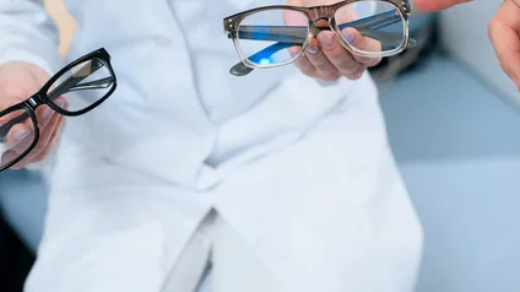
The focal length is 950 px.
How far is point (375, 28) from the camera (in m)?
0.70
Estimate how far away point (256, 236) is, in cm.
81.1
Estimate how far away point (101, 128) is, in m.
0.85
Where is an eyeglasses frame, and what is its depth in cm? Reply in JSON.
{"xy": [314, 31], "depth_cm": 70.9}
